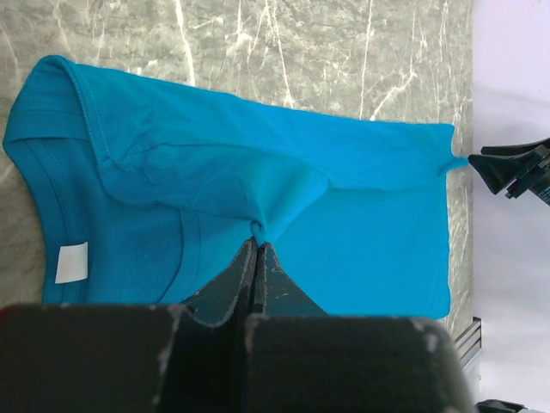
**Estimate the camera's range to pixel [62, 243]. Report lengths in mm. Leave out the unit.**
224

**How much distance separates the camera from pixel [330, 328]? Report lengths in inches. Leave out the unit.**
1.3

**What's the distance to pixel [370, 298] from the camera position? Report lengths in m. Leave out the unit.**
0.473

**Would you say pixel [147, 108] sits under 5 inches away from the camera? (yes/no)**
no

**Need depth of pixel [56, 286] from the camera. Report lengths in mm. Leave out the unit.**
224

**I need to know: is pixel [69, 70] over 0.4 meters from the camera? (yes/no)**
no

